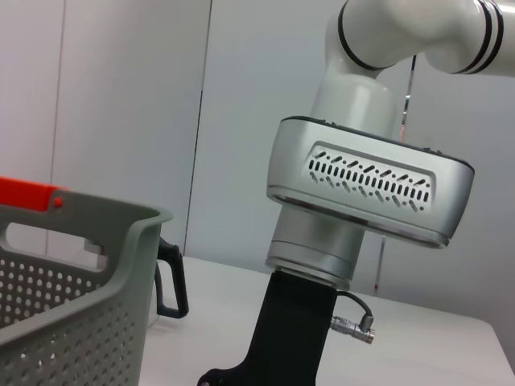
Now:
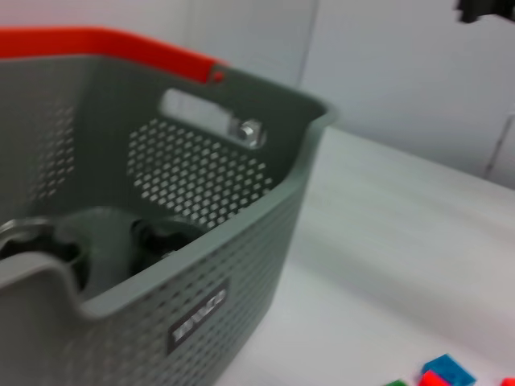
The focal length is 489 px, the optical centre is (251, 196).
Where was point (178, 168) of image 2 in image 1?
[19, 309]
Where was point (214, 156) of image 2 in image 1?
[58, 289]
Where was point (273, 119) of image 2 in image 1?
[115, 237]
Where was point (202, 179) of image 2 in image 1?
hidden
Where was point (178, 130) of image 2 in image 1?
[18, 266]
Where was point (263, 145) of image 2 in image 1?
[106, 266]
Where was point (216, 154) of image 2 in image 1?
[59, 286]
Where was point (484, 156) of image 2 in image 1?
[371, 279]
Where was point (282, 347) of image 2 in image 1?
out of view
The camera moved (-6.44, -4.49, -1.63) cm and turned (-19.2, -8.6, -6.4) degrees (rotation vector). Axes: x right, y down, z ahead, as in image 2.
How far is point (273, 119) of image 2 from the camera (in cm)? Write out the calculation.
Same point in image 1: (115, 237)
Lens distortion: small
With the camera's turn undone = (115, 237) rotated by (19.2, 8.6, 6.4) degrees = (194, 60)
Parallax in x = 194 − 273 = -79 px
Pixels from centre = 194 − 251 = -57 px
Depth = (focal length × move right − pixels from centre × move ahead) / parallax = (489 × (-6.44) − (-57) × (-1.63)) / (-79) = (-3149.16 − 92.91) / (-79) = -3242.07 / (-79) = 41.0 cm
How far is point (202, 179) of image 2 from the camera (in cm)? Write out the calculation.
Same point in image 1: hidden, so can't triangulate
Estimated depth ≈ 47.0 cm
